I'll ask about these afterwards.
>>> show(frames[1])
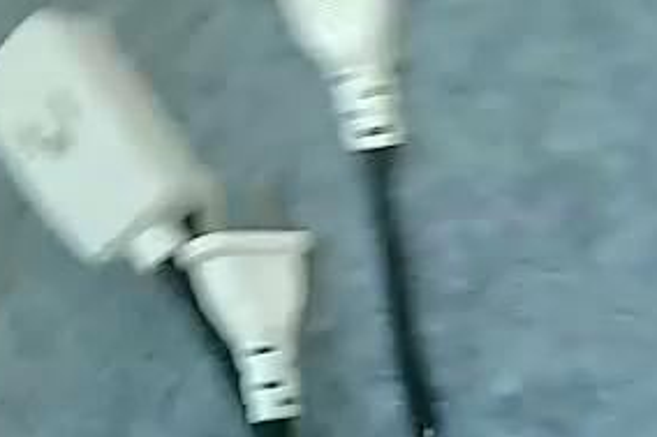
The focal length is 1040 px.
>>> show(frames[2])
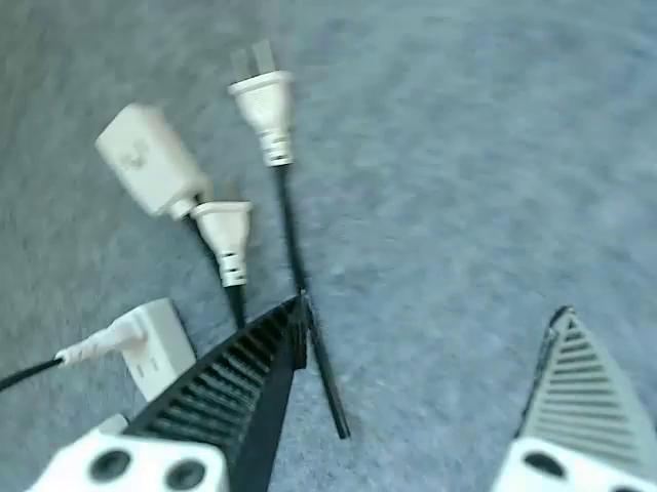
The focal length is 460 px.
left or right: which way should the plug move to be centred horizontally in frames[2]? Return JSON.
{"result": "right"}

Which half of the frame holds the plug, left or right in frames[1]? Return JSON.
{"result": "left"}

